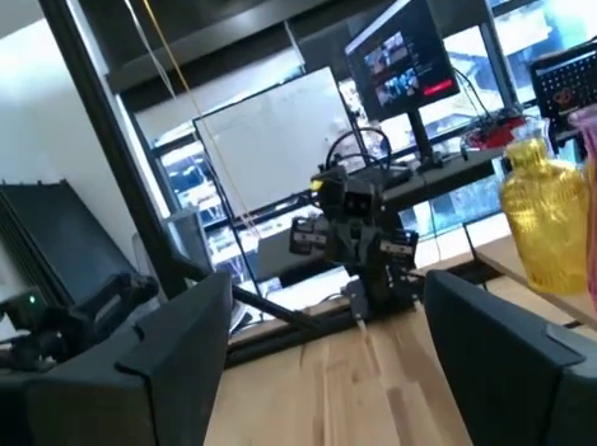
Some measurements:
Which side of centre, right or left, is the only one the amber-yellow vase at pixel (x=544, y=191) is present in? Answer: Right.
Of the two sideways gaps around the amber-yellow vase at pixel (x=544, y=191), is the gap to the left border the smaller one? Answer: No.
